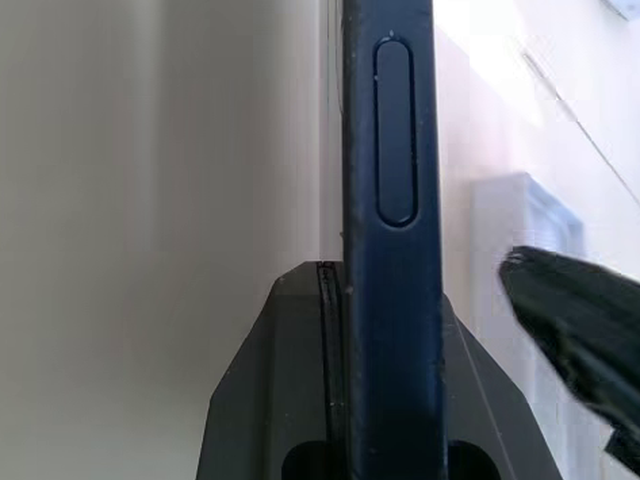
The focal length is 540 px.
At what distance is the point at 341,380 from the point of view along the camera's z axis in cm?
6.6

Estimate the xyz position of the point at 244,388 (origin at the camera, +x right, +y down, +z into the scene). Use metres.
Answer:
(-0.010, 0.019, 0.067)

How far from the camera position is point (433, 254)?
0.193 ft

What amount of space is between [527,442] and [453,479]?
0.034ft

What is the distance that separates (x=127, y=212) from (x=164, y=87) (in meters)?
0.030

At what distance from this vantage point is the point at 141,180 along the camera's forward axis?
10.9 cm

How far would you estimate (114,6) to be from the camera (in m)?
0.109

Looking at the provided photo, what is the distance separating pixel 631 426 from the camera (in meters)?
0.127

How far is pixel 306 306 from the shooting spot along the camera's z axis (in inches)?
2.97

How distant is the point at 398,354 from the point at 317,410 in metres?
0.012

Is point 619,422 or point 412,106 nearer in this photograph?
point 412,106

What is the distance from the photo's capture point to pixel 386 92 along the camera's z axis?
5.9 centimetres

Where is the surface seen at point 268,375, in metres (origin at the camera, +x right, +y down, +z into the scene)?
(-0.007, 0.017, 0.067)

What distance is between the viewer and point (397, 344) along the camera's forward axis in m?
0.057

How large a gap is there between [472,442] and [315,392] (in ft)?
0.062

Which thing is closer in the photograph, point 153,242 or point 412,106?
point 412,106

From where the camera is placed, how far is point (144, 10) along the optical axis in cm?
11.4

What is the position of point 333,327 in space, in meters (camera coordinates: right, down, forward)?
(0.002, 0.012, 0.071)

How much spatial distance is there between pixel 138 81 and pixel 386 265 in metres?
0.079

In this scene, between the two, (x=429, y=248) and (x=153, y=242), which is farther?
(x=153, y=242)

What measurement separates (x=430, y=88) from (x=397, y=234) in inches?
0.66
